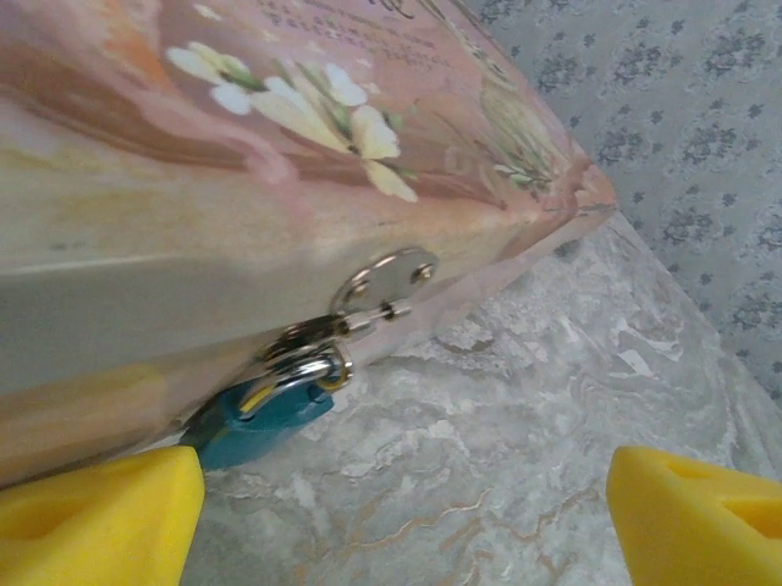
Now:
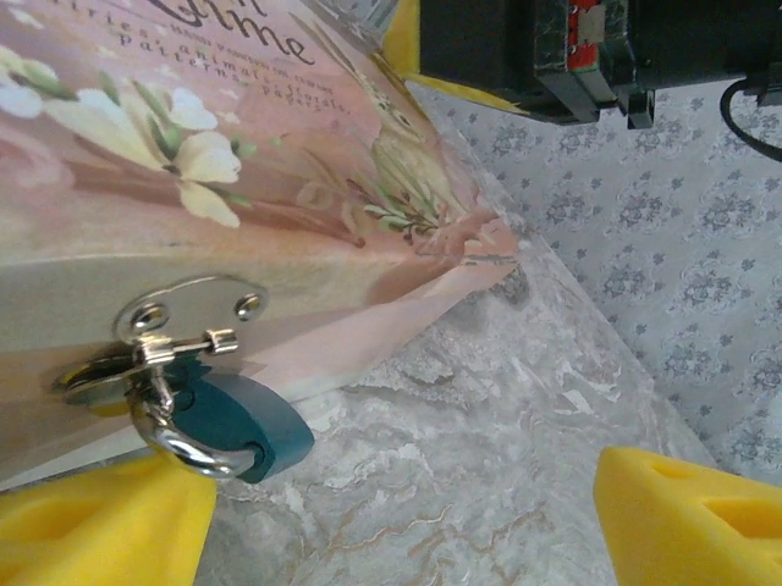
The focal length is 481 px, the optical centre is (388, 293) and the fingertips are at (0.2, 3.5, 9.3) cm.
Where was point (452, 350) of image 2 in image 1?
[492, 311]
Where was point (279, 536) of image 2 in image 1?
[285, 537]
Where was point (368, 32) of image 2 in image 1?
out of view
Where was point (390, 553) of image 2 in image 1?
[418, 549]
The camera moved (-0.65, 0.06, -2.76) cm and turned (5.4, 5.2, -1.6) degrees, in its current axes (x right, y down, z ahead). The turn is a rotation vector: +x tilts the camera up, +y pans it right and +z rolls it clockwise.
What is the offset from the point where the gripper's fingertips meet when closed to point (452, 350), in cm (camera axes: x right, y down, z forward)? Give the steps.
Match in image 1: (492, 311)
Lens distortion: small
Corrected for the turn = (492, 311) rotated by (-5.4, -5.2, 1.6) degrees = (447, 358)
Shift in y = 358 - 350 = 8 px, too small to triangulate
Depth by eye ≈ 26.7 cm
Right of the camera = (x - centre x) × depth / focal length = (452 - 388) × 26.7 / 481 = 3.6 cm
Down from the camera = (y - centre y) × depth / focal length = (350 - 293) × 26.7 / 481 = 3.2 cm
From the fingertips = (right, down, depth) - fingertips = (3.6, 3.2, 26.7) - (0.2, 3.5, 9.3) = (3.4, -0.3, 17.4) cm
Would the fingertips close on that exact spot? no
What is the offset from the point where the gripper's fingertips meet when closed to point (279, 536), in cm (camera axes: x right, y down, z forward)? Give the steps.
Match in image 1: (285, 537)
Lens distortion: small
Corrected for the turn = (285, 537) rotated by (-5.4, -5.2, 1.6) degrees = (223, 600)
Shift in y = 600 - 536 = 64 px
Pixels from centre = 600 - 293 = 307 px
Depth = (focal length × move down - pixels from centre × move ahead) / shift = (481 × 0.06 - 307 × (-2.76)) / 64 = (28.86 - (-847.32)) / 64 = 876.18 / 64 = 13.7 cm
Right of the camera = (x - centre x) × depth / focal length = (279 - 388) × 13.7 / 481 = -3.1 cm
Down from the camera = (y - centre y) × depth / focal length = (536 - 293) × 13.7 / 481 = 6.9 cm
From the fingertips = (right, down, depth) - fingertips = (-3.1, 6.9, 13.7) - (0.2, 3.5, 9.3) = (-3.3, 3.4, 4.4) cm
Would the fingertips close on that exact spot? no
